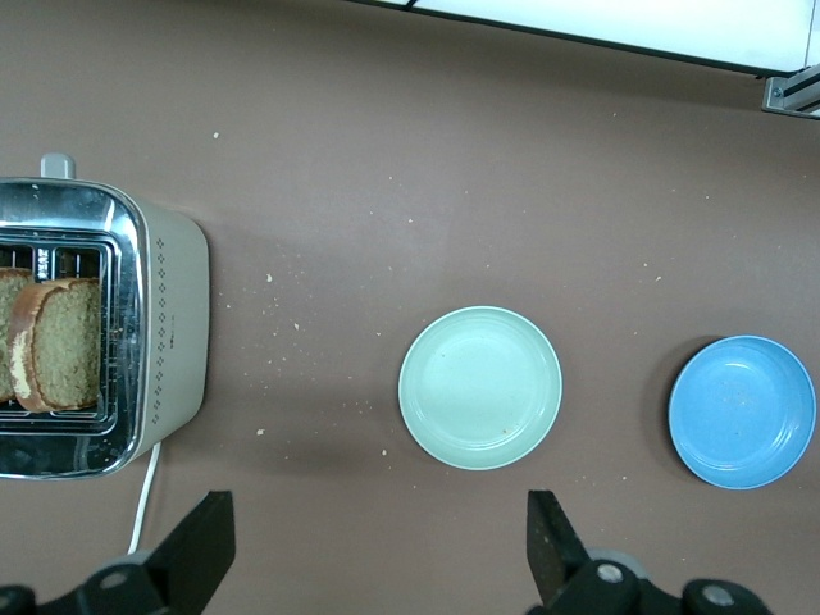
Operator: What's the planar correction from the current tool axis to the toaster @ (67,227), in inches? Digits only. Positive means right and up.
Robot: (-10.6, 4.3)
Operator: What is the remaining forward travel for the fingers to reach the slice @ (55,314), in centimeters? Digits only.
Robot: 21.3
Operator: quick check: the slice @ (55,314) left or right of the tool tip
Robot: left
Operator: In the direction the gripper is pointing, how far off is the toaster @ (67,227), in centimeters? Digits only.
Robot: 24.1
